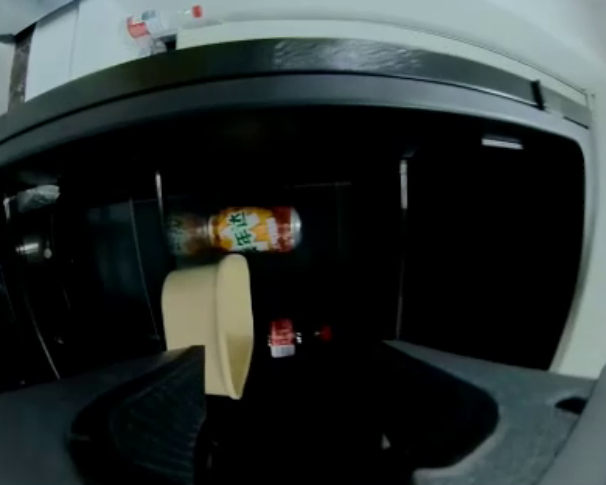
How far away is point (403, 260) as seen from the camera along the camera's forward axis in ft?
0.743

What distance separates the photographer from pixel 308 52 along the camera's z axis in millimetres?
88

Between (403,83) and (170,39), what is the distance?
2.818 feet

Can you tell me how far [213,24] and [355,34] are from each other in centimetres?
43.2

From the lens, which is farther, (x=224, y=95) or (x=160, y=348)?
(x=160, y=348)

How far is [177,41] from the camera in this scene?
50.6 cm

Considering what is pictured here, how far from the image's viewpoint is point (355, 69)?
9.2 cm

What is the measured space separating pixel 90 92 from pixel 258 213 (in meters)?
0.232

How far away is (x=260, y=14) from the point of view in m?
0.512

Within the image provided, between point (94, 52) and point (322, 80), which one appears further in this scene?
point (94, 52)

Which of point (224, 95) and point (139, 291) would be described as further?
point (139, 291)

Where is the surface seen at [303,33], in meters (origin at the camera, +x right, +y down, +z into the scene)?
(0.013, -0.618, 0.551)

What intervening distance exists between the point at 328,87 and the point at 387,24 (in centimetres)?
84.2

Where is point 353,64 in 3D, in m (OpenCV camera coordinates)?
(0.025, -0.082, 0.091)

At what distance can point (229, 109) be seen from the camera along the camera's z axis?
0.299ft

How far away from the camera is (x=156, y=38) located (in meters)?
0.479

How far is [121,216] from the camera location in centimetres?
34.2

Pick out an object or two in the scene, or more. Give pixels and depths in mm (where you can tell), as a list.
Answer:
- bottle [240,229]: 299 mm
- container [213,322]
